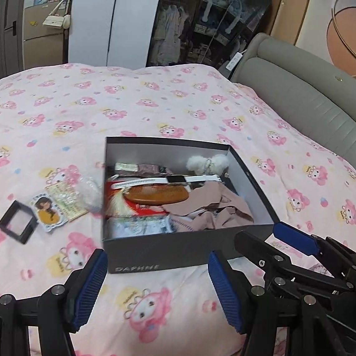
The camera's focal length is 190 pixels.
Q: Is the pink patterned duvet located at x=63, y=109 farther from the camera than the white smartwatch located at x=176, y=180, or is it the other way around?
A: The pink patterned duvet.
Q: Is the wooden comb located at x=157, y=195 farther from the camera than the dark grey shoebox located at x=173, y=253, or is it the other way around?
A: The wooden comb.
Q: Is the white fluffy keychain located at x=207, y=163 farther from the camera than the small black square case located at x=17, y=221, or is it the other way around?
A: The white fluffy keychain.
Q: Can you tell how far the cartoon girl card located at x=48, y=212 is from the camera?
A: Around 13.0 in.
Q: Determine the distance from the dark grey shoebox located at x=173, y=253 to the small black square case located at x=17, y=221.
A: Around 11.8 in.
